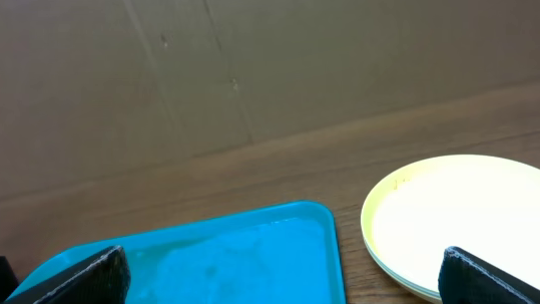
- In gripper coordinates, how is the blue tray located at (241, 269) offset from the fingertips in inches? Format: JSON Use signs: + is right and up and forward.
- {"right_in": -1.8, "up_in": -7.7, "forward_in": 7.5}
